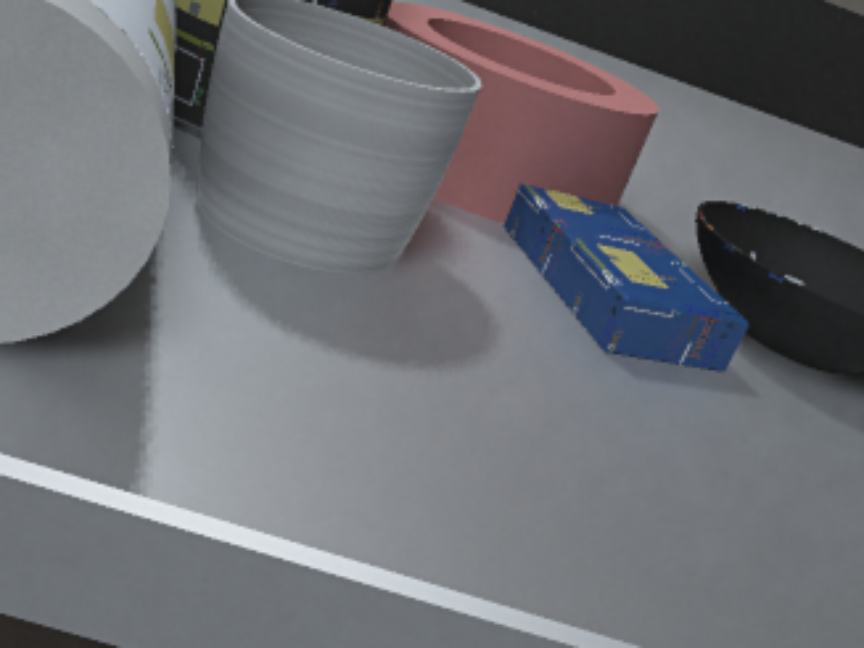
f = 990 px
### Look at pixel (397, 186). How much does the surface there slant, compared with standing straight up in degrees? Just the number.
6

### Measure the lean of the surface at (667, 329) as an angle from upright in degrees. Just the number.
0

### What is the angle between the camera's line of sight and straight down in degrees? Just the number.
66

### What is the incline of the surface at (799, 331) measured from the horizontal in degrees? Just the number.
47

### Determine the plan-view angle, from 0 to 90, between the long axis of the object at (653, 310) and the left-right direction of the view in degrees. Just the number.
73

